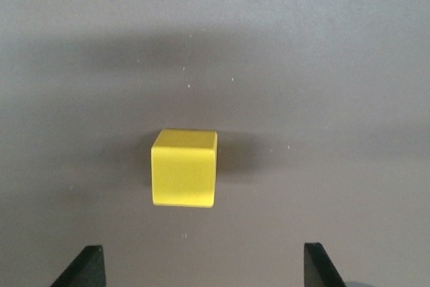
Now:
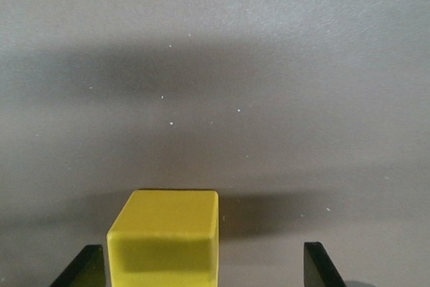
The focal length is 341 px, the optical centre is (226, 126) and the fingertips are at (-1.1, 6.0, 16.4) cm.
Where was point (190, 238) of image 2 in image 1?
[200, 152]
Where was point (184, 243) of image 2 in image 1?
[197, 156]
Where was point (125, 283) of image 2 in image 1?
[160, 178]
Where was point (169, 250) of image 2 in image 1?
[188, 159]
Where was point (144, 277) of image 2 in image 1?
[171, 175]
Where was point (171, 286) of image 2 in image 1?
[188, 182]
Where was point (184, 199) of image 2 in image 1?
[195, 135]
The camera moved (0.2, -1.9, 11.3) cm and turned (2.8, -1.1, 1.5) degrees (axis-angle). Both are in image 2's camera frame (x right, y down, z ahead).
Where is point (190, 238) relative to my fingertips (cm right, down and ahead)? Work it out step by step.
In image 1: (200, 152)
Lens distortion: small
Without the rotation = (200, 152) rotated by (-2.8, 1.1, -1.5) degrees = (207, 169)
Shift in y = 169 - 238 = -69 px
Pixels from centre = 169 - 126 = 43 px
Depth = (focal length * move down - pixels from centre * move ahead) / shift = (341 * (-1.9) - 43 * 11.3) / (-69) = (-647.9 - 485.9) / (-69) = -1133.8 / (-69) = 16.4 cm
Right of the camera = (x - centre x) * depth / focal length = (190 - 226) * 16.4 / 341 = -1.7 cm
Down from the camera = (y - centre y) * depth / focal length = (238 - 126) * 16.4 / 341 = 5.4 cm
Offset = (right, down, depth) - fingertips = (-1.7, 5.4, 16.4) - (-1.1, 6.0, 16.4) = (-0.6, -0.6, 0.0) cm
Between the fingers? yes
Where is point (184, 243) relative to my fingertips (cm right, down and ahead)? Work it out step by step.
In image 1: (197, 156)
Lens distortion: small
Without the rotation = (197, 156) rotated by (-2.8, 1.1, -1.5) degrees = (204, 173)
Shift in y = 173 - 243 = -70 px
Pixels from centre = 173 - 126 = 47 px
Depth = (focal length * move down - pixels from centre * move ahead) / shift = (341 * (-1.9) - 47 * 11.3) / (-70) = (-647.9 - 531.1) / (-70) = -1179 / (-70) = 16.8 cm
Right of the camera = (x - centre x) * depth / focal length = (184 - 226) * 16.8 / 341 = -2.1 cm
Down from the camera = (y - centre y) * depth / focal length = (243 - 126) * 16.8 / 341 = 5.8 cm
Offset = (right, down, depth) - fingertips = (-2.1, 5.8, 16.8) - (-1.1, 6.0, 16.4) = (-1.0, -0.2, 0.4) cm
Between the fingers? maybe
